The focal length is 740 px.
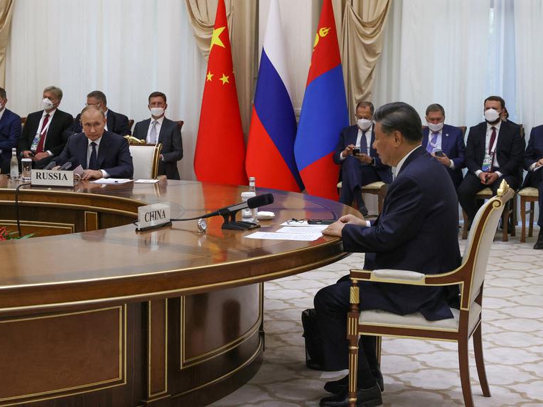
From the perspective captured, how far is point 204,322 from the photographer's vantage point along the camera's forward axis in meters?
2.79

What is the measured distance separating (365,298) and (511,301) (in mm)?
2374

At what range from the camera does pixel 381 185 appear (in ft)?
23.6

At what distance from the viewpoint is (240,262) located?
2.36 m

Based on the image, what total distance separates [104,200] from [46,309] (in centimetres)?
224

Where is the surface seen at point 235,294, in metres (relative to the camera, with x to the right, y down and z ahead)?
(-0.15, 0.37, 3.02)

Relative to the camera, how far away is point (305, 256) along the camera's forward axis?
2.63 meters

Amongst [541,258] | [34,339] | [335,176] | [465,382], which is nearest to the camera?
[34,339]

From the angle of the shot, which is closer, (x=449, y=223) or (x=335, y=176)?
(x=449, y=223)

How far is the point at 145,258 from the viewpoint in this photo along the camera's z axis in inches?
93.0

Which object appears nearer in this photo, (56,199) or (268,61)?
(56,199)

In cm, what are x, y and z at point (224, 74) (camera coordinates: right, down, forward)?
(-49, -135, 773)

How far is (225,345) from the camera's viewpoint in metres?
2.96

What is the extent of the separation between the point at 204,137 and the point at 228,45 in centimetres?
101

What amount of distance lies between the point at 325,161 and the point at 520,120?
7.07 ft

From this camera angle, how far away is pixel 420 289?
268 cm

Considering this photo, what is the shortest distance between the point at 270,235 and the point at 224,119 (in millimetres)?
5011

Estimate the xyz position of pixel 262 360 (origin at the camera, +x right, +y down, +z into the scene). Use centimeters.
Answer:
(-4, 73, 343)

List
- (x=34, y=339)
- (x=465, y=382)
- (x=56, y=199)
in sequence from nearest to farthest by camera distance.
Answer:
(x=34, y=339) → (x=465, y=382) → (x=56, y=199)

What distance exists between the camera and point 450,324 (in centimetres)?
263

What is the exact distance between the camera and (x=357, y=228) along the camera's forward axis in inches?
109

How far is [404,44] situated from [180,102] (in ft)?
8.56

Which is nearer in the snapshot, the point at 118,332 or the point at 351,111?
the point at 118,332
